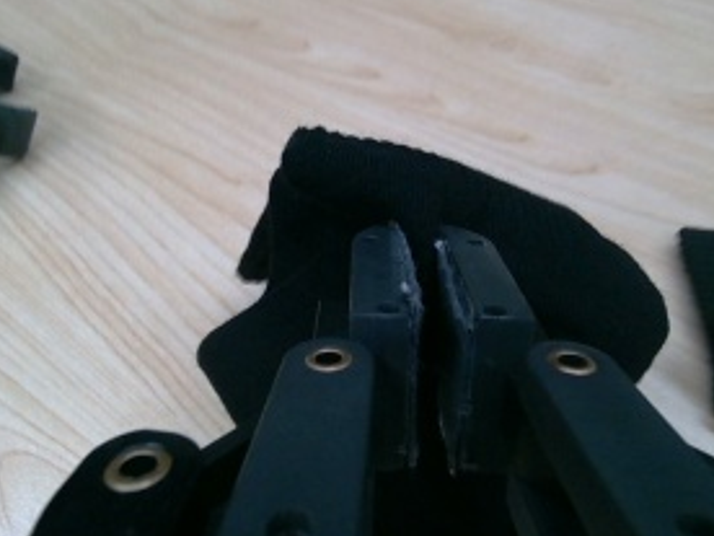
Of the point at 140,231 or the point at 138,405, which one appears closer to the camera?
the point at 138,405

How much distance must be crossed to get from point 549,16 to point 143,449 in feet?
1.031

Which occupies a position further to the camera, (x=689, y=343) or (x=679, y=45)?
(x=679, y=45)

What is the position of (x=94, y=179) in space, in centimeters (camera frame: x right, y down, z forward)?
(-11.9, -4.0, 25.7)

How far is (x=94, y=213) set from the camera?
24.4 centimetres

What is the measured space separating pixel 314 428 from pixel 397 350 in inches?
0.89

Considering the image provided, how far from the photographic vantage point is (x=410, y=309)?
82 mm

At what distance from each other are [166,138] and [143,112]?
2.7cm

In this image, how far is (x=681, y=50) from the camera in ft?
0.897

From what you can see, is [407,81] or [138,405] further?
[407,81]

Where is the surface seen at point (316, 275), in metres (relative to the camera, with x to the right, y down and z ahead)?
(-0.009, 0.002, 0.135)

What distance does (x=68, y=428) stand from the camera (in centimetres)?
18.6

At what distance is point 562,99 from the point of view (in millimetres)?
260

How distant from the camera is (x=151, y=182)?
9.94 inches

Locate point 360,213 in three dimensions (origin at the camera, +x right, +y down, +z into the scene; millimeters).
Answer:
(1, -13, 133)

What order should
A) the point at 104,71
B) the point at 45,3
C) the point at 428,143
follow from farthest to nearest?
the point at 45,3, the point at 104,71, the point at 428,143

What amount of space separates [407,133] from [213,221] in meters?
0.095

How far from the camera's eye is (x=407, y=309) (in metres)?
0.081

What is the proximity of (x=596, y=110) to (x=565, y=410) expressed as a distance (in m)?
0.228

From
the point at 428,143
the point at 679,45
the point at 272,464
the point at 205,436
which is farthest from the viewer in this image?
the point at 679,45

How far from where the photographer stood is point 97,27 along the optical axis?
338 millimetres

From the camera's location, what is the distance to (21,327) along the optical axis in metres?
0.212

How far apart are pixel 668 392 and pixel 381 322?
13.6 centimetres
